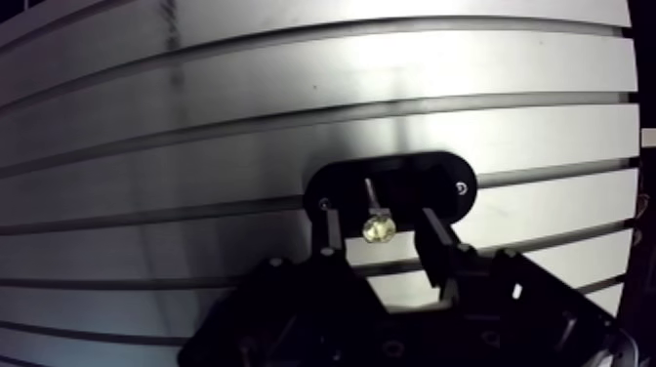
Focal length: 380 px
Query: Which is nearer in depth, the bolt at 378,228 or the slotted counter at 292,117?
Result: bolt
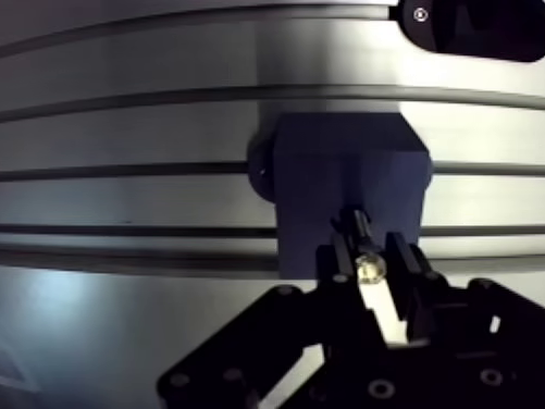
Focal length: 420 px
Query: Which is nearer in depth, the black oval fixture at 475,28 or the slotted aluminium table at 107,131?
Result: black oval fixture
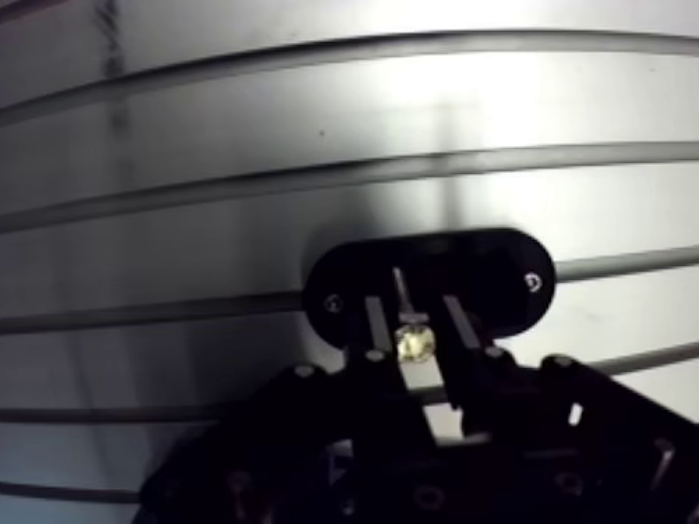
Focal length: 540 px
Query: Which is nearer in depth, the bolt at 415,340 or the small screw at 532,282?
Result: bolt
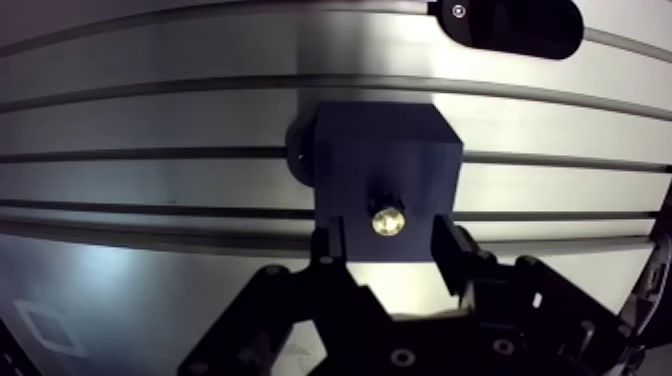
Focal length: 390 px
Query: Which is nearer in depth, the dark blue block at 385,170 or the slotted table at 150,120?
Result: dark blue block
